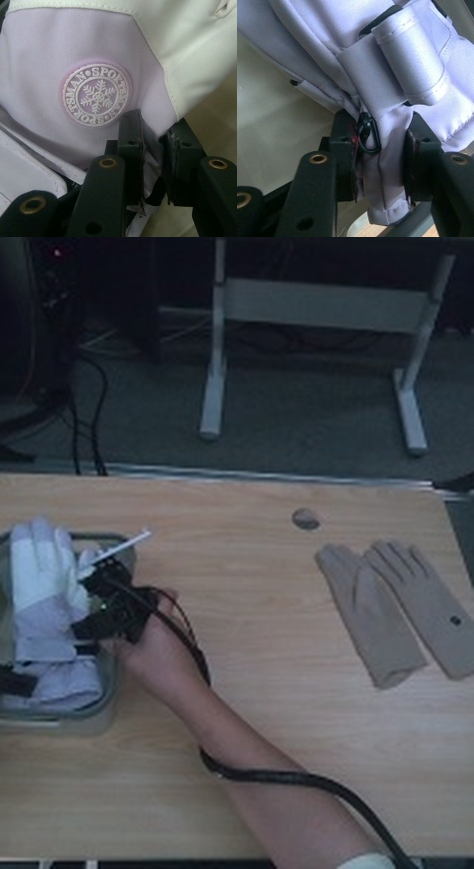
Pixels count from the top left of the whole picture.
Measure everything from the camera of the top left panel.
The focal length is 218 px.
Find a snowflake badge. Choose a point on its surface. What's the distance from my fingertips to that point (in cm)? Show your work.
Where the fingertips would meet: at (145, 132), depth: about 11.2 cm
Snowflake badge: at (95, 95), depth: about 8.7 cm
Ahead = object depth - fingertip depth = 8.7 - 11.2 = -2.5 cm
Right of the fingertips: about -2.2 cm
Down from the fingertips: about -1.6 cm
Distance = sqrt(ahead^2 + right^2 + down^2) = sqrt((-2.5)^2 + (-2.2)^2 + (-1.6)^2) = 3.7 cm
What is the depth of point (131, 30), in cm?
8.1
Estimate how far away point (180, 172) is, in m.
0.078
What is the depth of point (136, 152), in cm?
7.5
